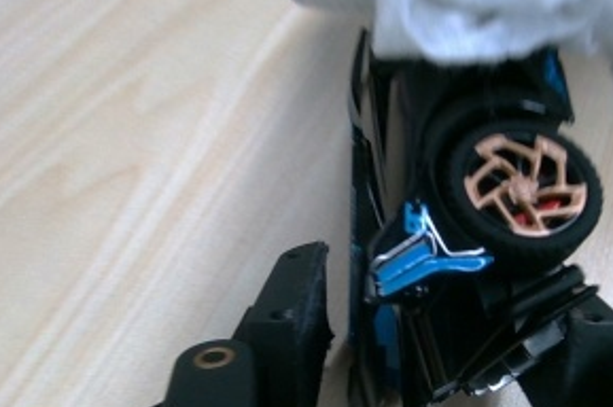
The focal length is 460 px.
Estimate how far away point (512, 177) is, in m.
0.073
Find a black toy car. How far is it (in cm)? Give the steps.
Position in the image: (478, 187)
Edge pixels: (353, 234), (588, 234)
Apparent size = 588 - 353 = 235 px
Real size ≈ 4.2 cm
Depth = focal length · real size / apparent size = 460 · 4.2 / 235 = 8.2 cm
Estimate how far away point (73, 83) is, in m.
0.156
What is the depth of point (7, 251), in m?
0.128
